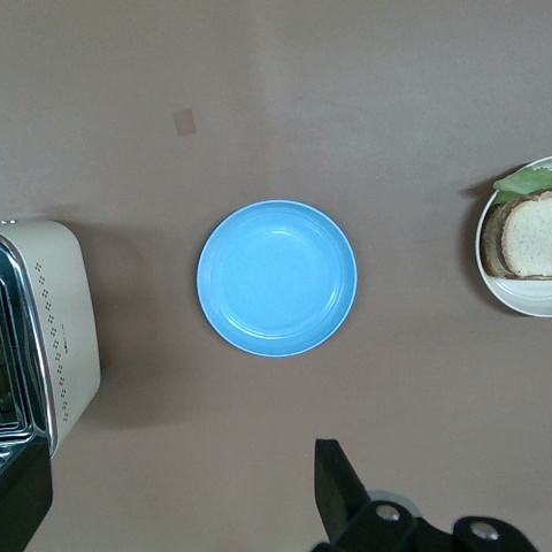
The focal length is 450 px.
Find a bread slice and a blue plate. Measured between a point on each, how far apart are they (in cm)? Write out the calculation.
Bread slice: pixel (530, 232), depth ≈ 51.7 cm
Blue plate: pixel (277, 263), depth ≈ 56.9 cm
Difference in the image plane ≈ 29.2 cm
Depth difference = 56.9 - 51.7 = 5.2 cm
Distance = √(difference in the image plane² + depth difference²) = √(29.2² + 5.2²) = 29.7 cm
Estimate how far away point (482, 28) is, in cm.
52.5
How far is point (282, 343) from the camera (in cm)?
58.1
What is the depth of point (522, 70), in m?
0.533
